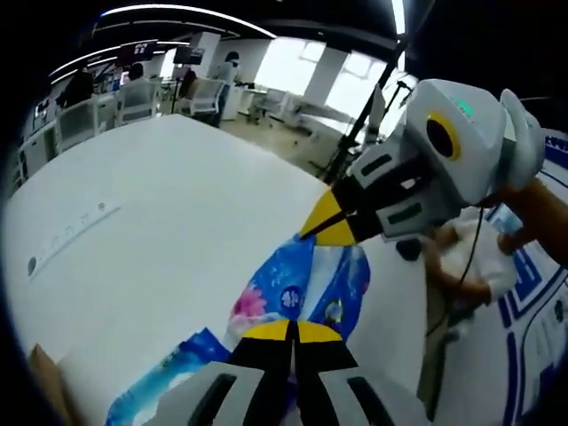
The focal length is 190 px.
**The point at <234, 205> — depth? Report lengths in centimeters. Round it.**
Roughly 32 centimeters from the viewpoint.

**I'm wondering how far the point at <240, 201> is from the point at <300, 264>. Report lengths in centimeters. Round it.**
I'd say 23 centimeters.

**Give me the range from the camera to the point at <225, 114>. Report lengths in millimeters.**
I'd say 2733 millimeters.

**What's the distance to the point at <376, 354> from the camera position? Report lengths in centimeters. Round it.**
The camera is 20 centimeters from the point at <376, 354>.

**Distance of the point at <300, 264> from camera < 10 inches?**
yes

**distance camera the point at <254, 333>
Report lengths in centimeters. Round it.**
The depth is 8 centimeters.

